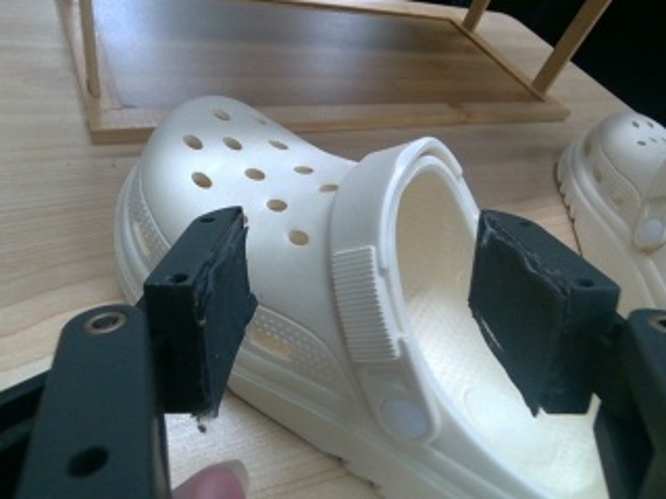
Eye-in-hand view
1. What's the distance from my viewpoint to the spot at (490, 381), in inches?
Around 8.3 in
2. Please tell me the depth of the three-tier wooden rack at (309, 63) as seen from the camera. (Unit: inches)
Around 15.7 in
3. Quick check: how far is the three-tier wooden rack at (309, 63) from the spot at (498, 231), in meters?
Around 0.345 m
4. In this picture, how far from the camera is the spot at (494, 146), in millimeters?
Around 405 mm
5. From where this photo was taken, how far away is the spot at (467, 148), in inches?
Around 15.3 in
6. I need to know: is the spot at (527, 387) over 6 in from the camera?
No
